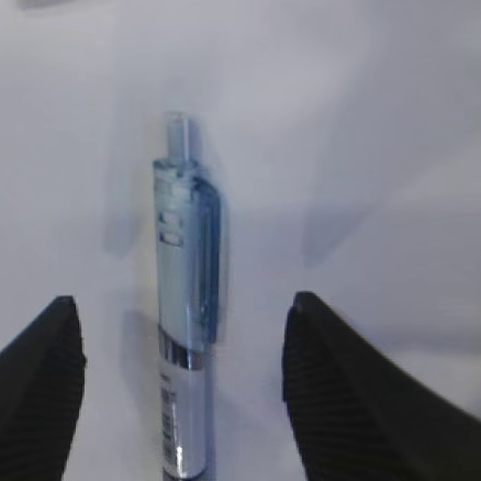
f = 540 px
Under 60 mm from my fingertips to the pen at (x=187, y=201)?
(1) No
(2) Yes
(2)
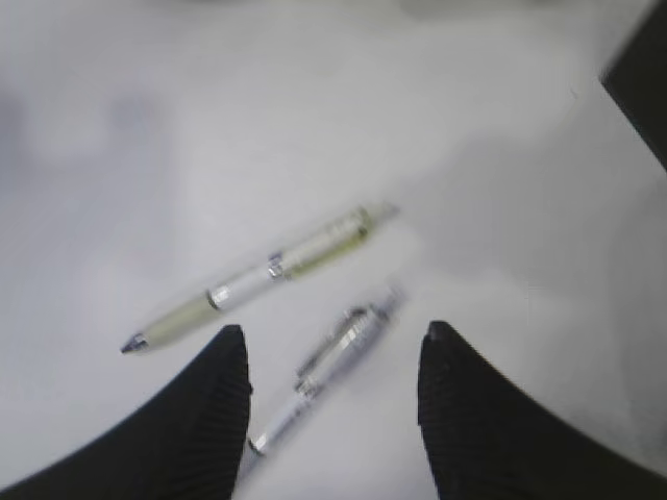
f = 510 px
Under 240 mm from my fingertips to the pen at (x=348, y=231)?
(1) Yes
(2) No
(1)
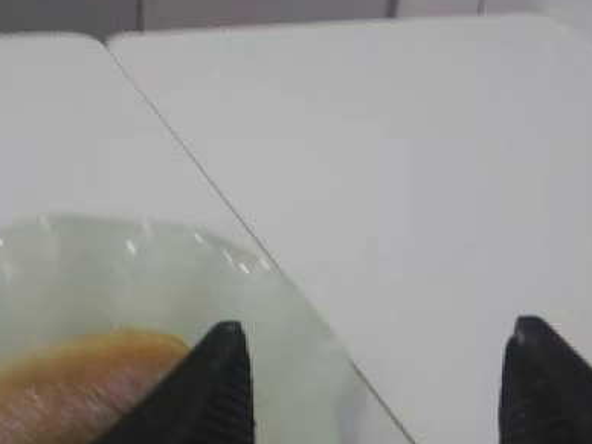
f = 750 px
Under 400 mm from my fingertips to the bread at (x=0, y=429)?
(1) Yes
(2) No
(1)
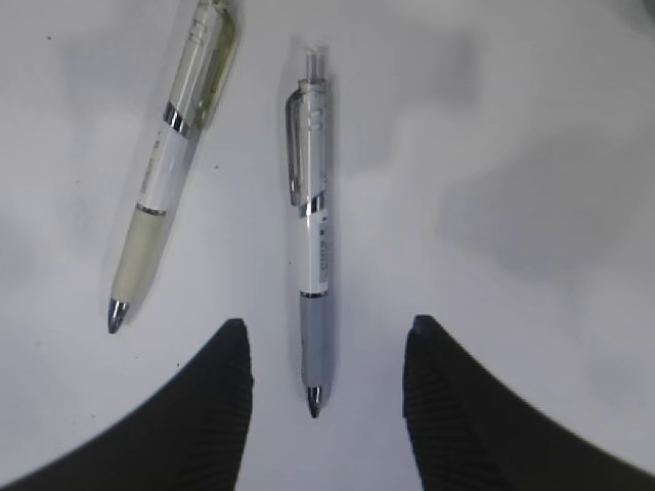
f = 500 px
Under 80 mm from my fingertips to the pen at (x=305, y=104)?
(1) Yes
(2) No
(2)
